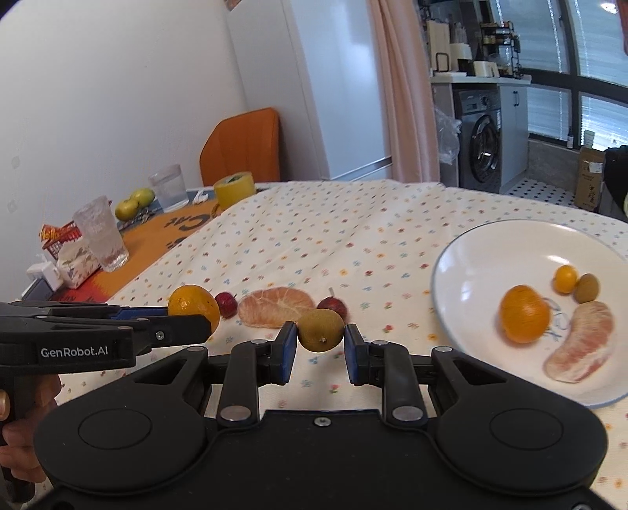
The surface at [104, 272] is how far from the camera? -> About 439 mm
Hey, which is nearer the camera, the surface at [397, 170] or the surface at [501, 44]? -> The surface at [397, 170]
Find the distance between the surface at [417, 333] and the camera. -> About 214 mm
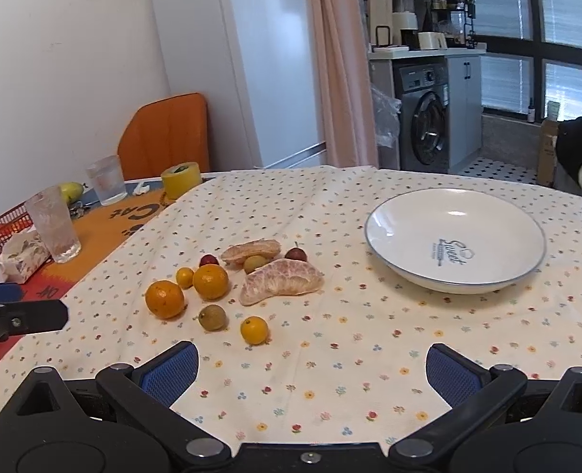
The surface at [208, 237] is how far from the camera? -> About 507 mm
Hey, which is nearer the camera, the surface at [110, 39] or the surface at [364, 263]? -> The surface at [364, 263]
Find the distance between the surface at [317, 47] and the camera. -> About 1202 mm
